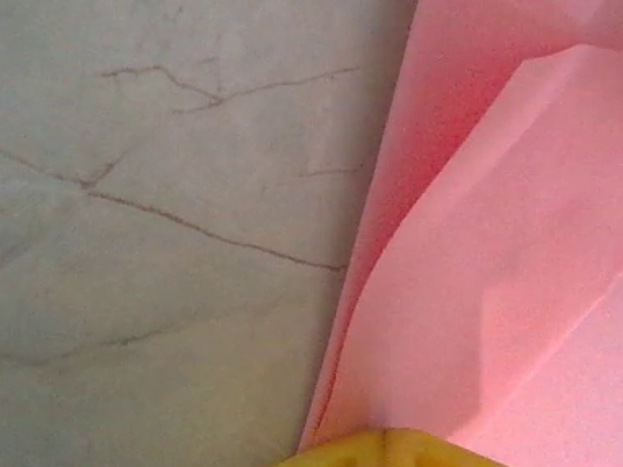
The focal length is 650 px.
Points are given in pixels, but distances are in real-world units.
how far between point [90, 299] and point [200, 417]
No need to be exact.
=> 0.02 m
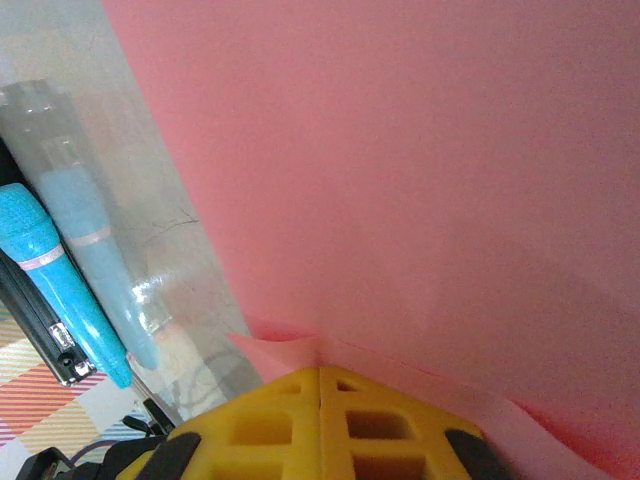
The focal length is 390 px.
how far between point [538, 443] and point [231, 52]
No need to be exact.
=> 0.08 m
